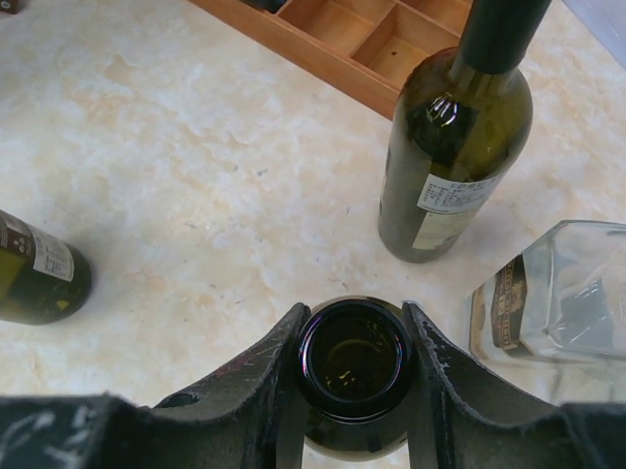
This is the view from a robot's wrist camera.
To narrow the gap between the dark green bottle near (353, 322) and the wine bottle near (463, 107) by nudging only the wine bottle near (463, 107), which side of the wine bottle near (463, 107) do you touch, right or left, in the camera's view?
Right
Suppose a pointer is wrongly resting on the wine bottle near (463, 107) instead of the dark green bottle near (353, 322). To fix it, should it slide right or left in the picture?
Left
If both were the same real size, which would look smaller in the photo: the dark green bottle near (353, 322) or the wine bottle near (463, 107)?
The wine bottle
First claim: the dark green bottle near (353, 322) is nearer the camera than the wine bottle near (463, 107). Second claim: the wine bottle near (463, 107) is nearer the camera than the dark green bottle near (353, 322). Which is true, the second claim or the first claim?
The first claim
